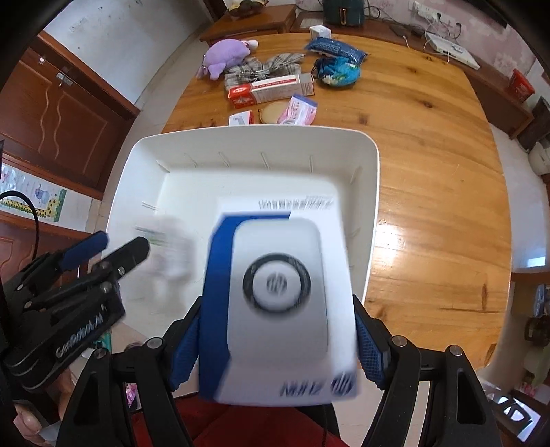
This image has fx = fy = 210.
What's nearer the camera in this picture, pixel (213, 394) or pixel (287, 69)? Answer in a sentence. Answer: Out of pixel (213, 394) and pixel (287, 69), closest to the camera is pixel (213, 394).
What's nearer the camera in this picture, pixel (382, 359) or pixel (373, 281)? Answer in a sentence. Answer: Out of pixel (382, 359) and pixel (373, 281), closest to the camera is pixel (382, 359).
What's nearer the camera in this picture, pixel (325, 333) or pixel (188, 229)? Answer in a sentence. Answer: Out of pixel (325, 333) and pixel (188, 229), closest to the camera is pixel (325, 333).
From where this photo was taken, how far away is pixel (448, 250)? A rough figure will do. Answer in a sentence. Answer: The scene depth at pixel (448, 250) is 215mm.
